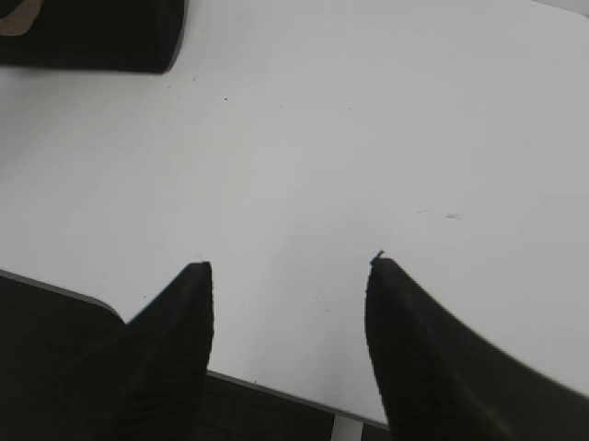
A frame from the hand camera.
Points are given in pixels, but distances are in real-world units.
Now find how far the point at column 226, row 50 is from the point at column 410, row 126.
202 millimeters
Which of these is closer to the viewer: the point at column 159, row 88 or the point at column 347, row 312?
Closer: the point at column 347, row 312
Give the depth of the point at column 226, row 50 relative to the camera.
The depth is 466 millimeters.
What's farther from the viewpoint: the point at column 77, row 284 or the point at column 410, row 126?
The more distant is the point at column 410, row 126.
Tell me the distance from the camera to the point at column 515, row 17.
Looks like 531 millimeters.
